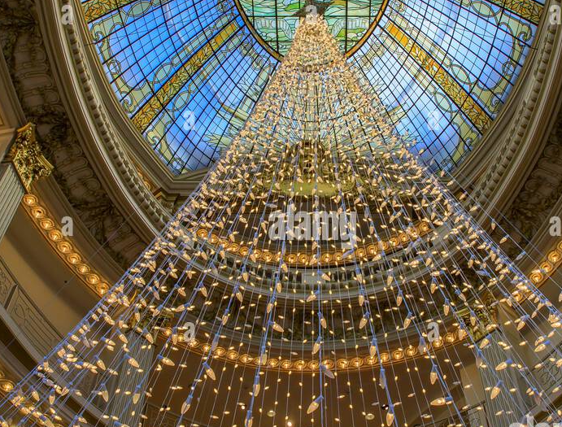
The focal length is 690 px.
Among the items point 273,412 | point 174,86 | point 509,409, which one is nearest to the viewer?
point 509,409

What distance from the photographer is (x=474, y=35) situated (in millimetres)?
19894

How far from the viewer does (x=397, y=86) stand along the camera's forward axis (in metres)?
22.8

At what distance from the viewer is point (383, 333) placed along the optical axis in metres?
18.0

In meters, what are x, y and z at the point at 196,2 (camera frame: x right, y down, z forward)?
(-2.51, -6.28, 21.52)

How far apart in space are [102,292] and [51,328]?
1710mm

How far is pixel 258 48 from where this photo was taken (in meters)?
23.4

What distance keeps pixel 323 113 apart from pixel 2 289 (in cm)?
1010

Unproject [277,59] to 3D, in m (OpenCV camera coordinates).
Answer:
(-0.08, -5.09, 23.67)

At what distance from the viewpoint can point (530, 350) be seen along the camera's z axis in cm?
1520

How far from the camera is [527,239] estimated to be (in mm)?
16188

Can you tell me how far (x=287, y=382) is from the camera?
1819 centimetres

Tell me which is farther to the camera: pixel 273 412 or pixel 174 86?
pixel 174 86

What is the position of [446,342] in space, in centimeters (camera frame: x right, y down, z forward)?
(414, 322, 1704)

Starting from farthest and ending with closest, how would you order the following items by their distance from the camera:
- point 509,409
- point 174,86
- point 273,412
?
1. point 174,86
2. point 273,412
3. point 509,409

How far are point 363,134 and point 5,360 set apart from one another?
9.36 m

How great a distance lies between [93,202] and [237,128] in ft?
25.0

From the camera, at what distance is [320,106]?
19101mm

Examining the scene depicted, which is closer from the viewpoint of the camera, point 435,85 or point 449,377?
point 449,377

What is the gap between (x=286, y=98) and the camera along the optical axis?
16381 mm

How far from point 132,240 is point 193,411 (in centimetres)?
454

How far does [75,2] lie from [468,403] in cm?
1310

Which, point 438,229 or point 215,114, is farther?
point 215,114
